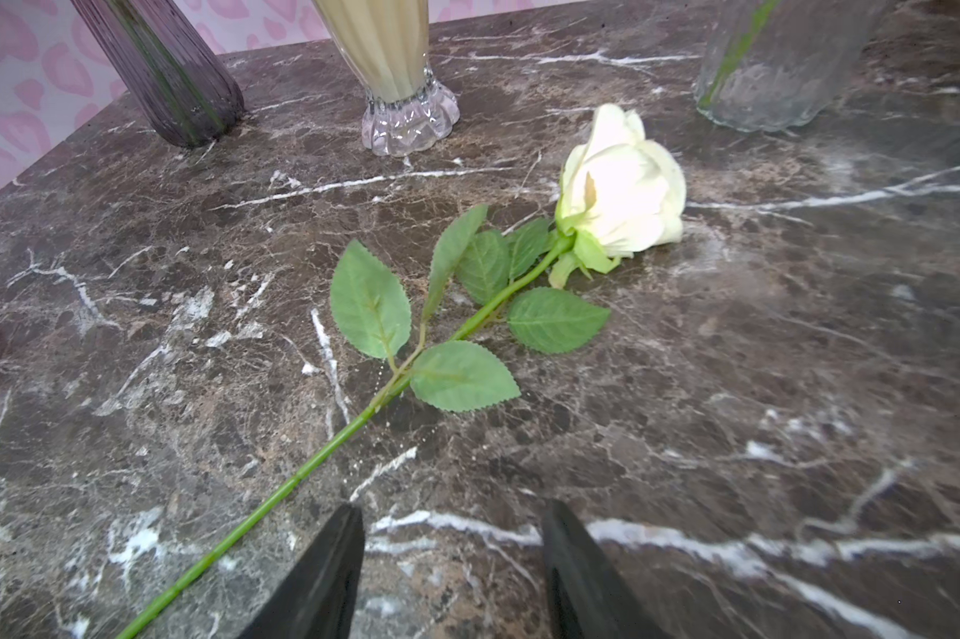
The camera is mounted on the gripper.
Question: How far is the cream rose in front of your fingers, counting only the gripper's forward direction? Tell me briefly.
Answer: 130 millimeters in the pointing direction.

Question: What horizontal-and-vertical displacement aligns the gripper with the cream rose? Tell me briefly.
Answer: Approximately 88 millimeters right and 66 millimeters up.

